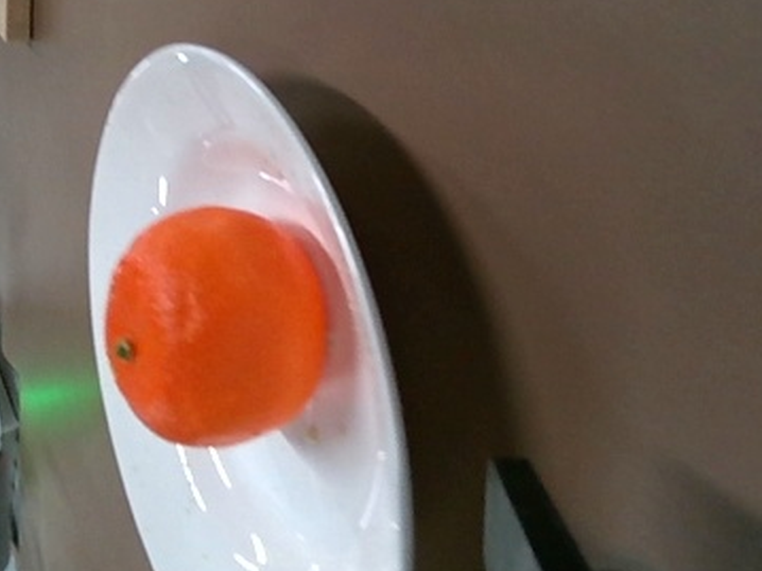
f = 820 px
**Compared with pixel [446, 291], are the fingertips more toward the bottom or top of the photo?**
bottom

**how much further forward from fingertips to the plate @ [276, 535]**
0.110 metres

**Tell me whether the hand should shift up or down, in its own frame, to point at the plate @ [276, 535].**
down

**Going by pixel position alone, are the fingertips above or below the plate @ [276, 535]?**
above

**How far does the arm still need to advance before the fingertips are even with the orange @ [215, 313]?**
0.058 metres

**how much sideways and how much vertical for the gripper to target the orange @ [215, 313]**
left: 0.014 metres and up: 0.017 metres

